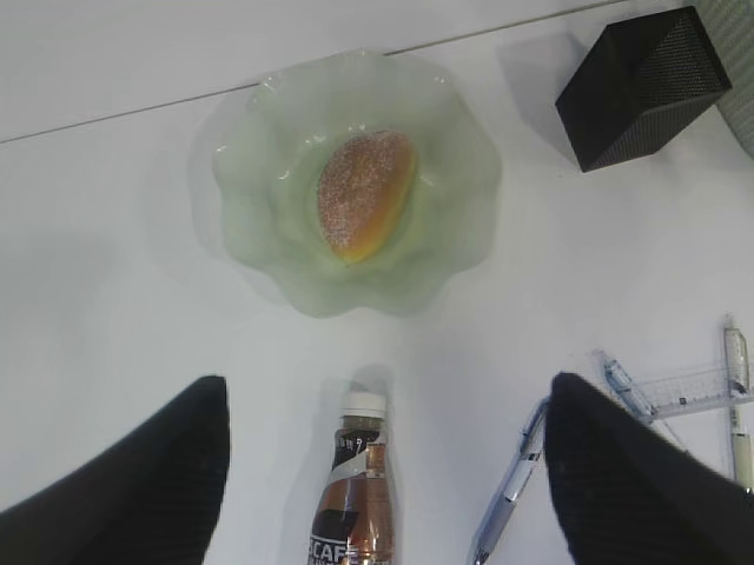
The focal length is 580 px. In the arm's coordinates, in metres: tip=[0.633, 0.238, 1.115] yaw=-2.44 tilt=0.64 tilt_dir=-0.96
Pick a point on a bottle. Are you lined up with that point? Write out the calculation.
Bottle: at (351, 529)
Spot straight below the gripper: (352, 418)
Offset right in the picture: about 0.000 m
Offset up in the picture: about -0.068 m
Picture right, in the arm's axes = (cos(yaw), sin(yaw)) = (cos(-2.44), sin(-2.44)) = (-0.764, -0.645)
Picture up, in the arm's axes = (-sin(yaw), cos(yaw)) = (0.645, -0.764)
Move = offset right * picture right + offset up * picture up = 0.000 * (-0.764, -0.645) + (-0.068) * (0.645, -0.764) = (-0.044, 0.052) m
Target = tip + move = (0.633, 0.238) + (-0.044, 0.052) = (0.589, 0.290) m
Length of the move = sqrt((-0.044)^2 + 0.052^2) = 0.068 m
Lined up (within 0.02 m)? 0.068 >= 0.02, so no
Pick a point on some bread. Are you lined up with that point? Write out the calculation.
Bread: at (368, 175)
Spot straight below the gripper: (352, 418)
Offset right in the picture: about 0.006 m
Offset up in the picture: about 0.172 m
Picture right, in the arm's axes = (cos(yaw), sin(yaw)) = (cos(-2.44), sin(-2.44)) = (-0.764, -0.645)
Picture up, in the arm's axes = (-sin(yaw), cos(yaw)) = (0.645, -0.764)
Move = offset right * picture right + offset up * picture up = 0.006 * (-0.764, -0.645) + 0.172 * (0.645, -0.764) = (0.106, -0.135) m
Target = tip + move = (0.633, 0.238) + (0.106, -0.135) = (0.739, 0.103) m
Length of the move = sqrt(0.106^2 + (-0.135)^2) = 0.172 m
Lined up (within 0.02 m)? 0.172 >= 0.02, so no
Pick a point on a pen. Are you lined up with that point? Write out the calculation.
Pen: at (533, 441)
Spot straight below the gripper: (352, 418)
Offset right in the picture: about 0.138 m
Offset up in the picture: about -0.015 m
Picture right, in the arm's axes = (cos(yaw), sin(yaw)) = (cos(-2.44), sin(-2.44)) = (-0.764, -0.645)
Picture up, in the arm's axes = (-sin(yaw), cos(yaw)) = (0.645, -0.764)
Move = offset right * picture right + offset up * picture up = 0.138 * (-0.764, -0.645) + (-0.015) * (0.645, -0.764) = (-0.115, -0.078) m
Target = tip + move = (0.633, 0.238) + (-0.115, -0.078) = (0.518, 0.160) m
Length of the move = sqrt((-0.115)^2 + (-0.078)^2) = 0.139 m
Lined up (within 0.02 m)? 0.139 >= 0.02, so no
